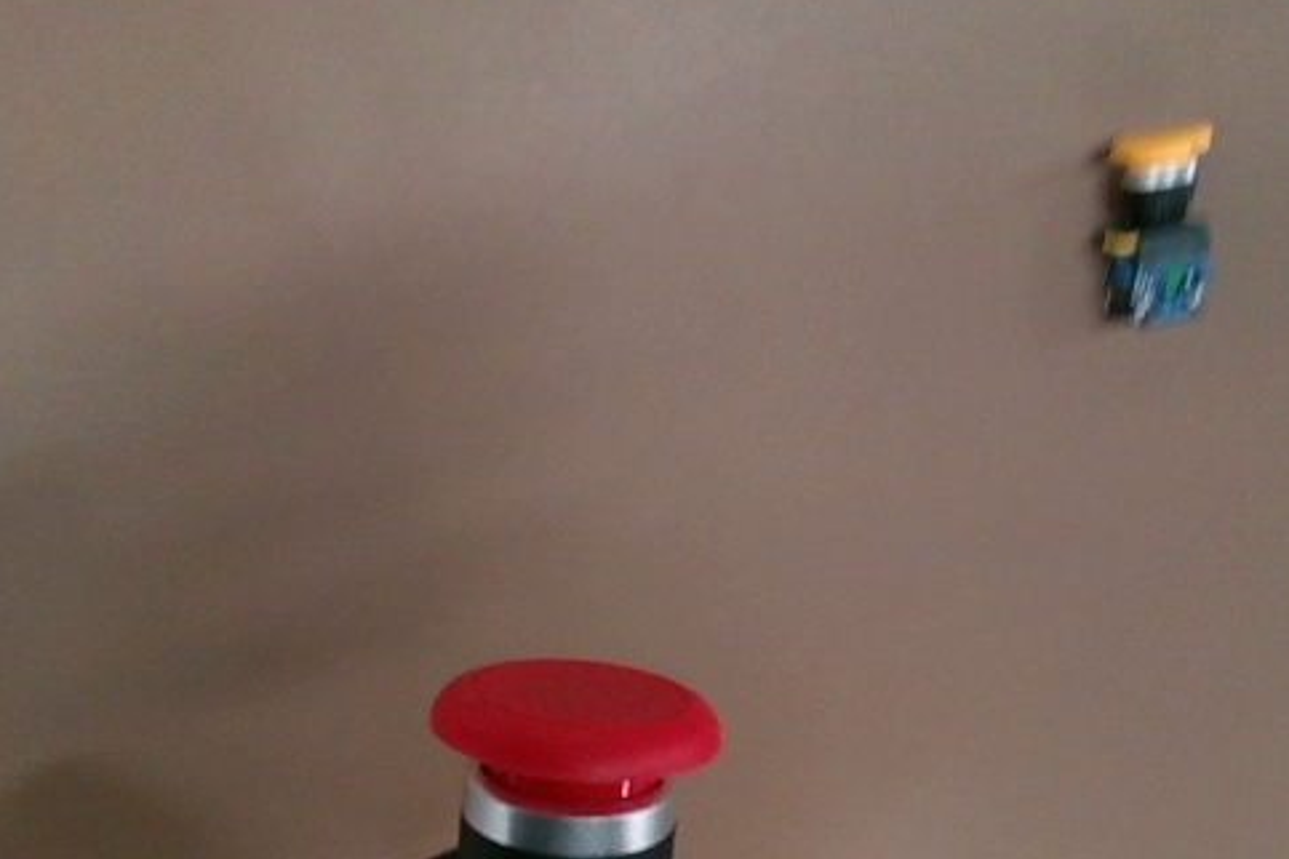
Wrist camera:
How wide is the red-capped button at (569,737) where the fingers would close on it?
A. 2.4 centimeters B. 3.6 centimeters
B

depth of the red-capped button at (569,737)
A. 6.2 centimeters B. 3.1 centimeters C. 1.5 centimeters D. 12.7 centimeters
D

